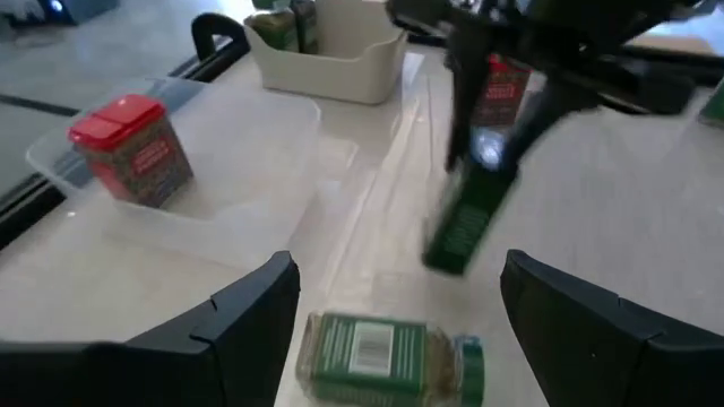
Locate a jar and estimate the distance from the camera (centimetres).
Answer:
(385, 356), 21.0 centimeters
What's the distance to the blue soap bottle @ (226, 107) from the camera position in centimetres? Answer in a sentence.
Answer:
I can't answer that: there isn't a blue soap bottle in the photo.
Compute the depth of the spot at pixel (36, 63) in camera coordinates. [centimetres] Answer in a sentence.
Answer:
It's 228.2 centimeters away.
Say which is nearer to the lens: the spot at pixel (362, 331) or the spot at pixel (0, 269). Answer in a sentence.
Answer:
Pretty sure it's the spot at pixel (362, 331).
